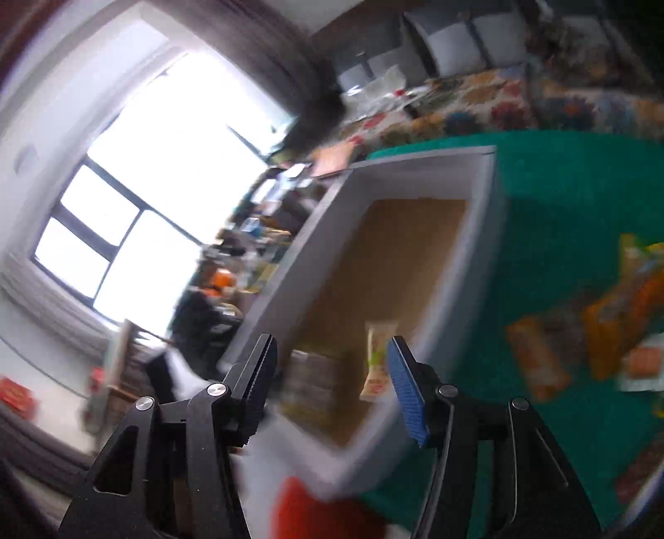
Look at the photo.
pixel (281, 56) depth estimate: 1.2 metres
camera depth of pixel (226, 113): 2.5 metres
pixel (138, 262) behind pixel (277, 418) (depth): 2.0 metres
pixel (337, 390) depth estimate: 0.3 metres
